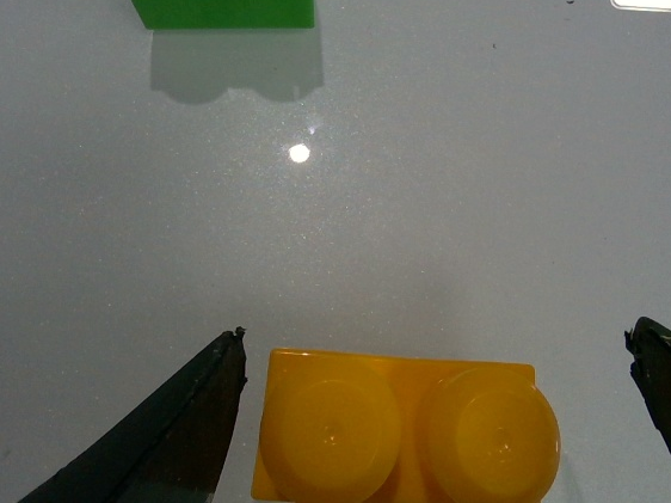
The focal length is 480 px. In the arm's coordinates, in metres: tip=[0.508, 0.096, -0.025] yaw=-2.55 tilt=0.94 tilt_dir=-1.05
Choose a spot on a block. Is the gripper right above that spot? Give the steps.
Block: at (359, 428)
Spot straight below the gripper: (388, 358)
Offset right in the picture ≈ -0.013 m
Offset up in the picture ≈ -0.021 m
Picture right, in the arm's axes = (cos(yaw), sin(yaw)) = (cos(-2.55), sin(-2.55)) = (-0.830, -0.558)
Picture up, in the arm's axes = (-sin(yaw), cos(yaw)) = (0.558, -0.830)
Move = offset right * picture right + offset up * picture up = -0.013 * (-0.830, -0.558) + (-0.021) * (0.558, -0.830) = (-0.001, 0.025) m
Target = tip + move = (0.508, 0.096) + (-0.001, 0.025) = (0.507, 0.121) m
Distance to move = sqrt((-0.001)^2 + 0.025^2) = 0.025 m
Lined up (within 0.02 m)? 0.025 >= 0.02, so no
